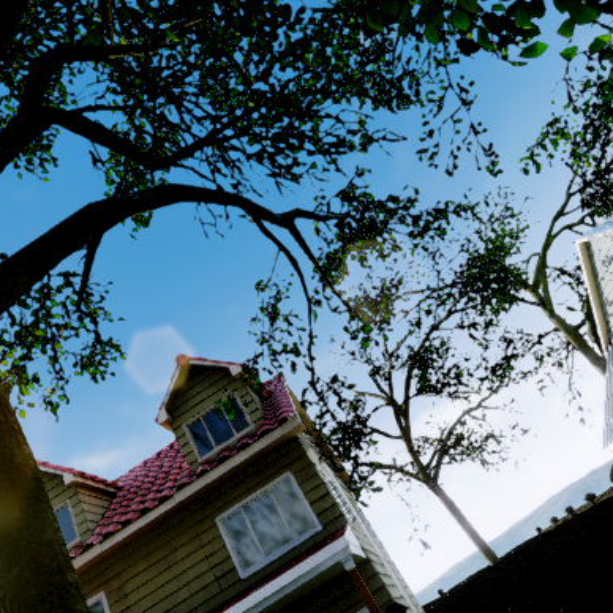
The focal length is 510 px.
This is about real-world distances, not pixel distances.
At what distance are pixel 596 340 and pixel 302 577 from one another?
30966mm

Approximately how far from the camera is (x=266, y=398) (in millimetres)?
14131

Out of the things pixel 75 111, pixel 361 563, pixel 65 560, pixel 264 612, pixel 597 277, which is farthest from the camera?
pixel 597 277

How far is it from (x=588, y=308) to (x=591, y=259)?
43.6 ft

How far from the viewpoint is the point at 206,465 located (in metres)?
11.2

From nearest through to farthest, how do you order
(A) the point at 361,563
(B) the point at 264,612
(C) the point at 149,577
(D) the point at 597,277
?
1. (B) the point at 264,612
2. (A) the point at 361,563
3. (C) the point at 149,577
4. (D) the point at 597,277

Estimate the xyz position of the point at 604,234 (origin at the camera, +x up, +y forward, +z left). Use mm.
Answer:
(2512, 19476, -10450)

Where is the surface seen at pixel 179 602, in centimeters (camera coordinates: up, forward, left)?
(-632, 1029, 276)

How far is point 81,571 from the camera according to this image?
10.9 metres

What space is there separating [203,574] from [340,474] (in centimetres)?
861

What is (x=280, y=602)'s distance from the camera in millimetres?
8651

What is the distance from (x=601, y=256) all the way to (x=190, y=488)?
17.9 meters

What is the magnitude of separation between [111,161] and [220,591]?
9449mm

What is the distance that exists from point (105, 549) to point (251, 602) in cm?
440

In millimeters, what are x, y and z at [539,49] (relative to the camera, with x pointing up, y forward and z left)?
(1563, 3335, -1392)

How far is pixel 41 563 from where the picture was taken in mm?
2756

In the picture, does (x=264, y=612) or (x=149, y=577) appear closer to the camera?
(x=264, y=612)

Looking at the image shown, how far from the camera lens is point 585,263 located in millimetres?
21535

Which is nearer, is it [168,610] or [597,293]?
[168,610]

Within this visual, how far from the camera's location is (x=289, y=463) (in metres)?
11.2

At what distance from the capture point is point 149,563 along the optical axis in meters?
10.8

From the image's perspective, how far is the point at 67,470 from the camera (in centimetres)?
1211

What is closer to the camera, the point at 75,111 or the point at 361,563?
the point at 75,111
